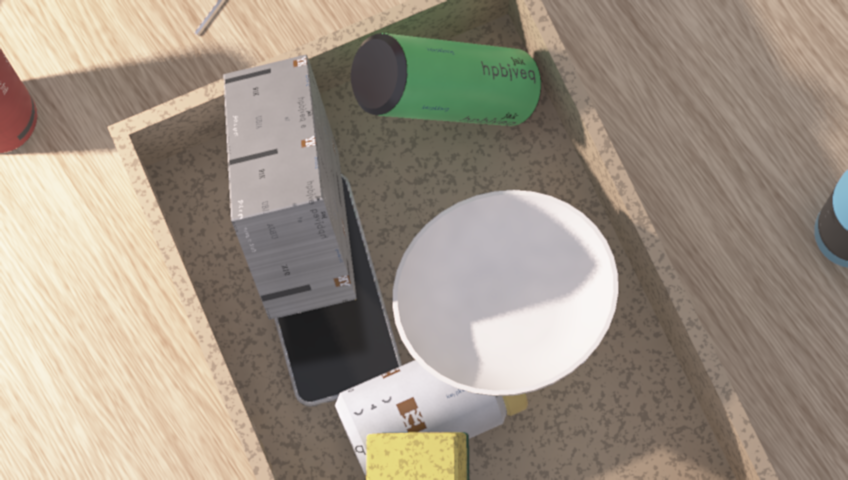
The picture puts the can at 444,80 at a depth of 4.2 ft.
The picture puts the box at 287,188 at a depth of 4.0 ft.
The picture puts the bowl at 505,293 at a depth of 4.2 ft.
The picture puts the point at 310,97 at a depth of 4.2 ft.
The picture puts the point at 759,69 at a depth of 4.5 ft.
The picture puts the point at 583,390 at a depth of 4.3 ft.
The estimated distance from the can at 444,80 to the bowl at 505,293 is 0.5 ft.
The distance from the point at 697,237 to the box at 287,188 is 1.0 ft.
